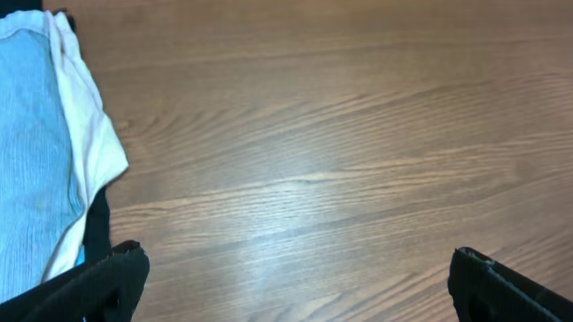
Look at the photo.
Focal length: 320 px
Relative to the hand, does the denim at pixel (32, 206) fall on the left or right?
My answer: left.
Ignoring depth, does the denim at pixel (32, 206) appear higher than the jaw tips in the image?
Yes.
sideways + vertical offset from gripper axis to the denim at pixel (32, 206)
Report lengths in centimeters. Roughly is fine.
You'd move 28 cm to the left and 13 cm down.
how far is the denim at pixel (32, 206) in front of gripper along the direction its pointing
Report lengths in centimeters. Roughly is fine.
Something like 20 cm.
